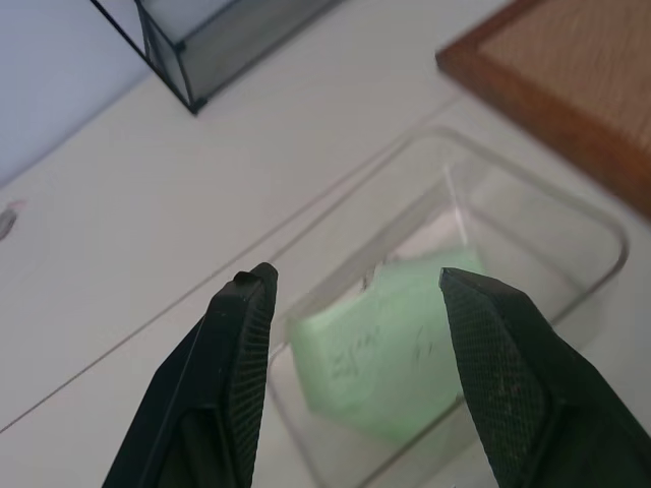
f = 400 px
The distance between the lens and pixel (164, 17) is 41.6 centimeters.
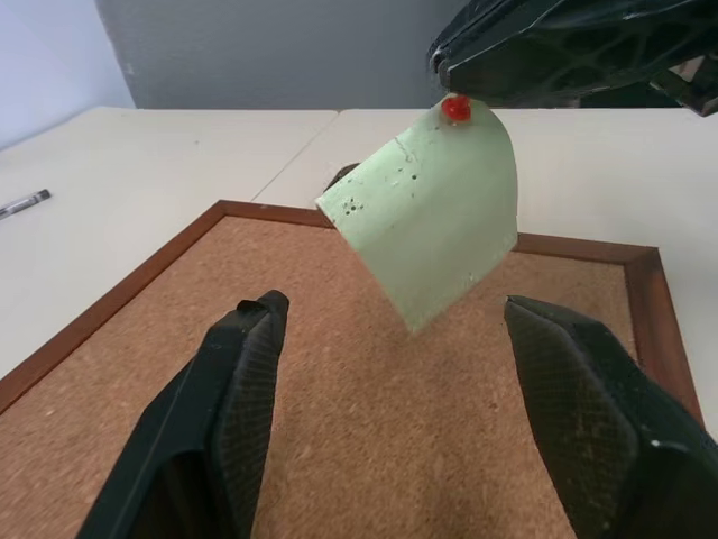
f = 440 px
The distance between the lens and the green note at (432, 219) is 12.0 centimeters.
